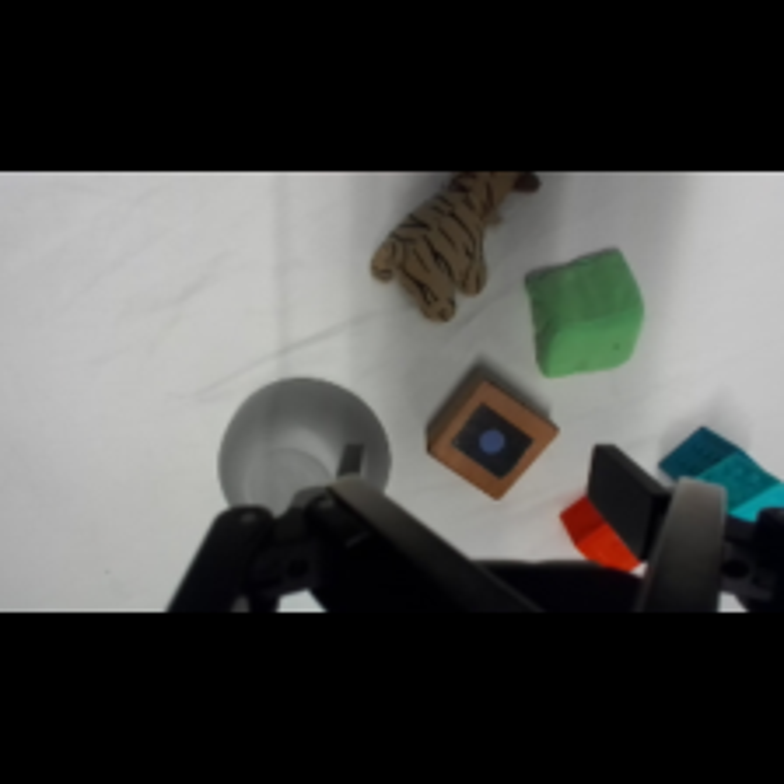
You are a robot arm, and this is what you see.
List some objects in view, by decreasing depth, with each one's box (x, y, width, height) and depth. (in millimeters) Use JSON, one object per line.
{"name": "red block", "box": [560, 497, 80, 77], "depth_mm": 416}
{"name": "gray cup", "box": [220, 378, 172, 136], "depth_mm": 397}
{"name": "teal block", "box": [662, 427, 80, 53], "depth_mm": 397}
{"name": "brown wooden block", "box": [427, 378, 133, 122], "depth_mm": 391}
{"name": "teal block", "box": [696, 452, 81, 62], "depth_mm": 354}
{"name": "green block", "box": [525, 252, 119, 126], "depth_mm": 348}
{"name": "tiger plush toy", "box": [371, 172, 168, 150], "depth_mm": 319}

